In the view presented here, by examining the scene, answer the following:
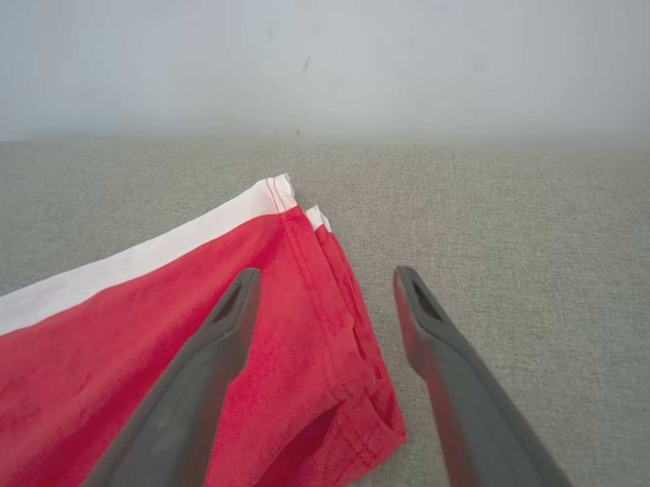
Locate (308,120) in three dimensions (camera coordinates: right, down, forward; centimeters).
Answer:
(-1.9, -15.3, 42.3)

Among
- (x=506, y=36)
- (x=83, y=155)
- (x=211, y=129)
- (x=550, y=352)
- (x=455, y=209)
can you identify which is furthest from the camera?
(x=211, y=129)

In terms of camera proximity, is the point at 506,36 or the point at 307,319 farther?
the point at 506,36

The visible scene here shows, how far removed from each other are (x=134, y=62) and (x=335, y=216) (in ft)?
1.189

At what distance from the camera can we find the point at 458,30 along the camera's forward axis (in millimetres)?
312

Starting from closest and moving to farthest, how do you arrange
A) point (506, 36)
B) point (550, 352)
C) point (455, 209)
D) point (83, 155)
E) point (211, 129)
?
point (550, 352) → point (455, 209) → point (506, 36) → point (83, 155) → point (211, 129)

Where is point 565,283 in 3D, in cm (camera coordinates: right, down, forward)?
(13.1, 2.2, 17.1)

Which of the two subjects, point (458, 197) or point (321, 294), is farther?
point (458, 197)

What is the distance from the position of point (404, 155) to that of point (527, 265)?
0.126 m

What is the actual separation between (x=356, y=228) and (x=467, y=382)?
0.157 meters

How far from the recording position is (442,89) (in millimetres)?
357

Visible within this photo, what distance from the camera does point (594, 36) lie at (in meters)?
0.286

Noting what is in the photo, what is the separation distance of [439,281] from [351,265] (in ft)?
0.170

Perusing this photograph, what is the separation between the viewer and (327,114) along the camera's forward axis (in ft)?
1.350

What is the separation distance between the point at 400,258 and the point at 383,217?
1.39 inches

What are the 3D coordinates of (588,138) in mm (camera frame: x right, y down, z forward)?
(290, -116, 353)

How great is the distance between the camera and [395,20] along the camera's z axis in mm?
320

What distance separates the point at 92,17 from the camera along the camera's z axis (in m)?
0.385

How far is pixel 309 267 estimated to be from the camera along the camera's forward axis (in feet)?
0.638

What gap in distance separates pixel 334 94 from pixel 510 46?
18.1 cm

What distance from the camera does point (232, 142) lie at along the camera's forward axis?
1.032ft

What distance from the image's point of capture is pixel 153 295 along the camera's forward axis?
0.197m

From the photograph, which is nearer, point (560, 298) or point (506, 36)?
point (560, 298)
